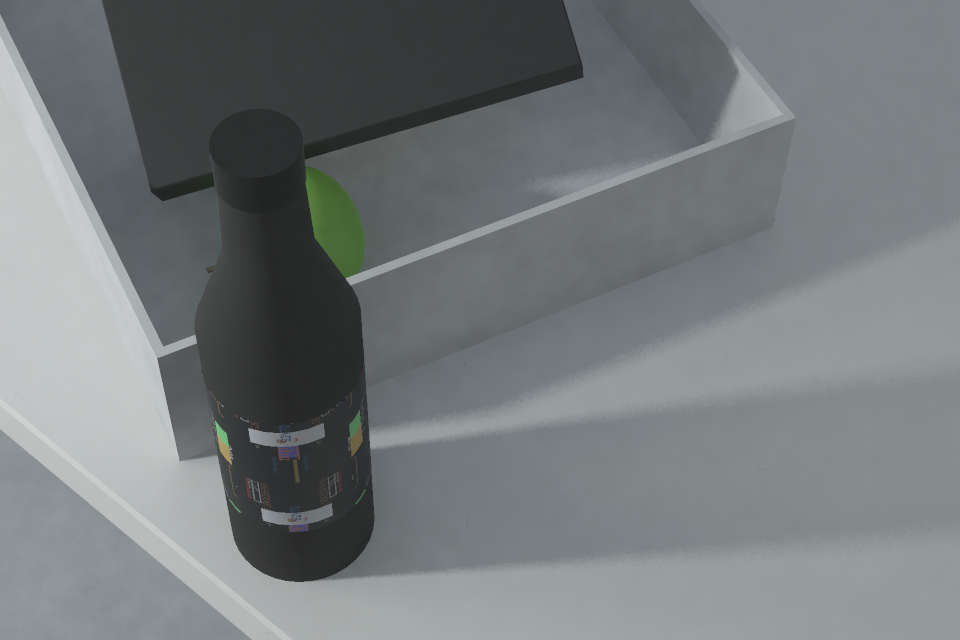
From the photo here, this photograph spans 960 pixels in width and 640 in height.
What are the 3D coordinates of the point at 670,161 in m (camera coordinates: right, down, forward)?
(0.083, -0.069, 0.789)

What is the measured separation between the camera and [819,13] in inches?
37.63

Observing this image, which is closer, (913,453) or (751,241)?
(913,453)

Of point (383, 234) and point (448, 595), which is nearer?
point (448, 595)

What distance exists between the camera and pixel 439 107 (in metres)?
0.795

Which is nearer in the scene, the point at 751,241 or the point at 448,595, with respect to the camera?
the point at 448,595

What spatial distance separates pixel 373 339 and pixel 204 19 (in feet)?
0.535

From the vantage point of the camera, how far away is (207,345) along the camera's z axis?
642 millimetres

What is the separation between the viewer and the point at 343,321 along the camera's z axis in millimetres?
641

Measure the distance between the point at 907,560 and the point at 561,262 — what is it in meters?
0.195

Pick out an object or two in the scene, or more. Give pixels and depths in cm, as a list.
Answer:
- bottle (283, 363): 63.2 cm

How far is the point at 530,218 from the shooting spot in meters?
0.770

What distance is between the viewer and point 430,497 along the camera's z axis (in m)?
0.772

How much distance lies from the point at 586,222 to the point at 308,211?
21.2 centimetres

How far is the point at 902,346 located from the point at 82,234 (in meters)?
0.372

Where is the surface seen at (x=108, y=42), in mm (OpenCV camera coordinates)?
(-190, -142, 932)

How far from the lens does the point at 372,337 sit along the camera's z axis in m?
0.780

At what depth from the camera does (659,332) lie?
827 millimetres
